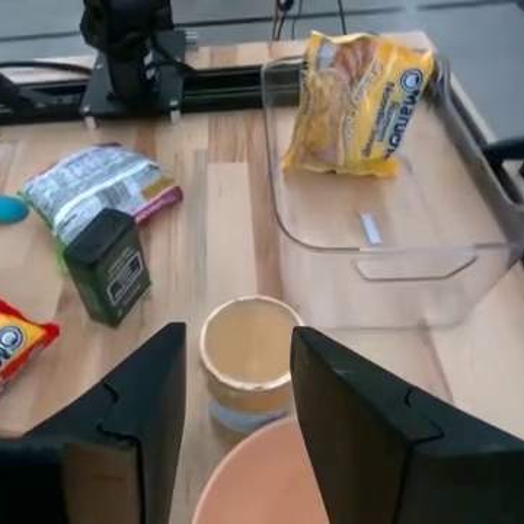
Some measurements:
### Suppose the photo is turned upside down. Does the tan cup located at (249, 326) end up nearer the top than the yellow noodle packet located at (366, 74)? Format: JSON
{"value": "yes"}

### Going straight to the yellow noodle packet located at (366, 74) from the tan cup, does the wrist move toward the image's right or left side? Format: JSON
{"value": "right"}

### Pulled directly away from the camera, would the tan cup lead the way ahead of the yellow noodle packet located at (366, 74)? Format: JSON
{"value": "no"}

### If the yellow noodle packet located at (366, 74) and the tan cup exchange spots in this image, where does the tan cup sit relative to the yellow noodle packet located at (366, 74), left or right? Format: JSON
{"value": "right"}

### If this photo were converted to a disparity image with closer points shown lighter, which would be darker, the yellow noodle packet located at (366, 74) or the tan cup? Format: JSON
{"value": "the yellow noodle packet"}

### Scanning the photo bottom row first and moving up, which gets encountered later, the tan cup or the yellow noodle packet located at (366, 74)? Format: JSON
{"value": "the yellow noodle packet"}

